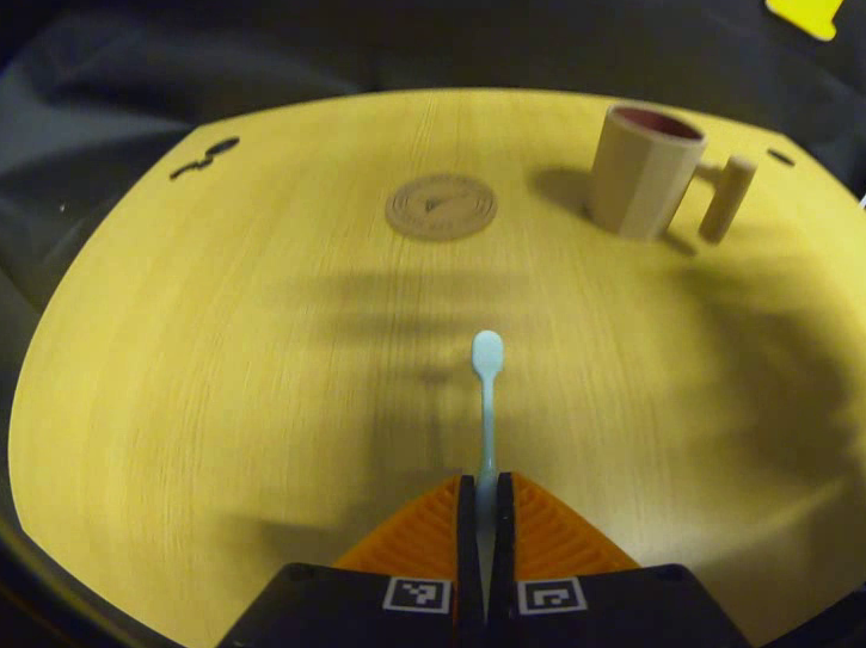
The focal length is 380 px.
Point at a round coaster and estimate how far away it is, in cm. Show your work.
Position in the image: (441, 207)
Opposite edges: (386, 208), (496, 208)
Apparent size = 496 − 386 = 110 px
Real size ≈ 9.4 cm
Distance = focal length × real size / apparent size = 380 × 9.4 / 110 = 32.5 cm
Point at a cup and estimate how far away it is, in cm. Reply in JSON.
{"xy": [640, 171], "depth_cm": 24.3}
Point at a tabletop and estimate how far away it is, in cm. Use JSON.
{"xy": [204, 352], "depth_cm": 20.8}
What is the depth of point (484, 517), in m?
0.11
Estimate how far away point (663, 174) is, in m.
0.24
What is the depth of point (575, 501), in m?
0.17
